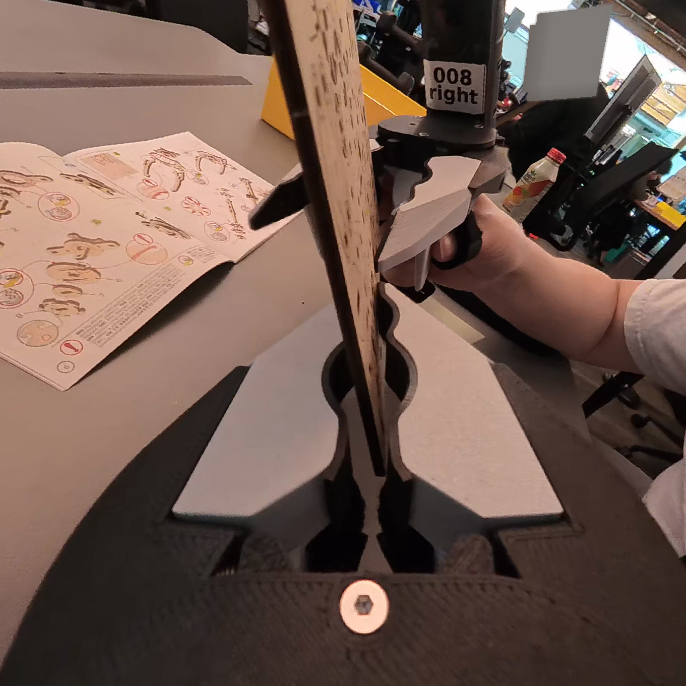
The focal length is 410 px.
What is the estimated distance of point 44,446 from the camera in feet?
0.579

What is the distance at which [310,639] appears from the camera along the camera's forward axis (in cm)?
5.0

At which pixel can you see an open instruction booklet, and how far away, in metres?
(65, 239), 0.238 metres

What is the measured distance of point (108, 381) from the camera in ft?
0.676

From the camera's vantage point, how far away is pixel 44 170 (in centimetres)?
26.1

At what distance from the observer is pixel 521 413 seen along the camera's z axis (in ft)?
0.263

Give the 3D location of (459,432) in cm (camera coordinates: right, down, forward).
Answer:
(2.3, 1.7, 7.7)

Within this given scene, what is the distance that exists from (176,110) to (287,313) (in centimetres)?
31.6

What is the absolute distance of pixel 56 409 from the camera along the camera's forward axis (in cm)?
18.8

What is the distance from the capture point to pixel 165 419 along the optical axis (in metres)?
0.206

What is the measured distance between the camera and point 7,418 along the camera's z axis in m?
0.178

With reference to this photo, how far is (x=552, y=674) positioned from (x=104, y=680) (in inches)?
1.93

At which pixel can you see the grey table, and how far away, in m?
(50,443), 0.178 m

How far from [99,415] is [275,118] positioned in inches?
19.15

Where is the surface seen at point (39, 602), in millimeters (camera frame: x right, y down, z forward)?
(-40, 35, 60)
